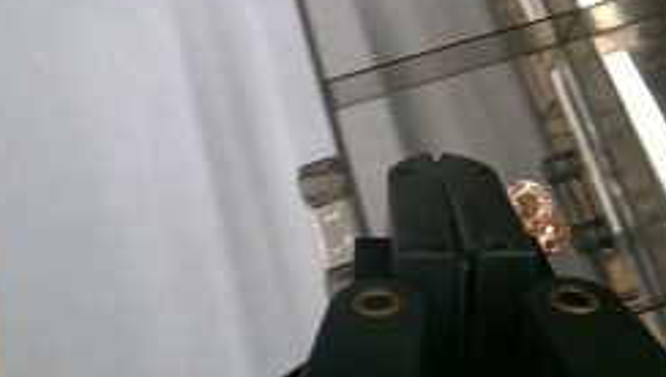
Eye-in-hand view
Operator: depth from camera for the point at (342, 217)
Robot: 134 mm
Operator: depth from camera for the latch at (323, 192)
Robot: 137 mm
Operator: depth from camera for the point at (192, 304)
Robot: 218 mm
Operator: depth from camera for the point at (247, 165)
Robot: 229 mm
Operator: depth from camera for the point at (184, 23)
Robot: 246 mm
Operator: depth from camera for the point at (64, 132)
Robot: 238 mm
